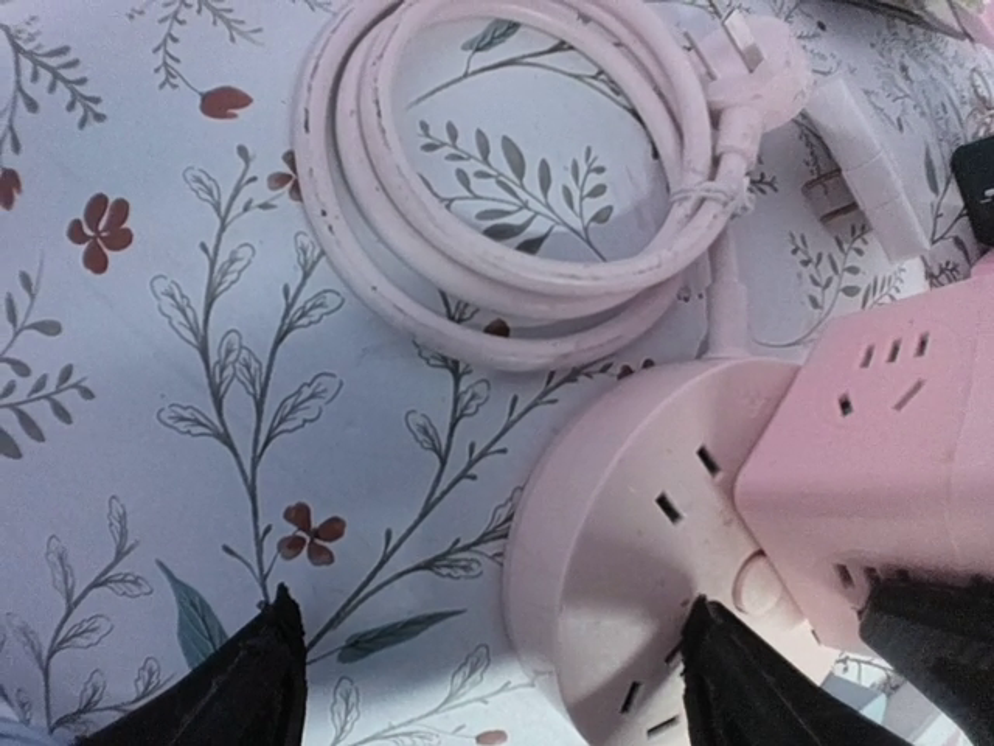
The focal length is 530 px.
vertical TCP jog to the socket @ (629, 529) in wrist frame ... up: 0.02 m
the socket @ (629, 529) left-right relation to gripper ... right
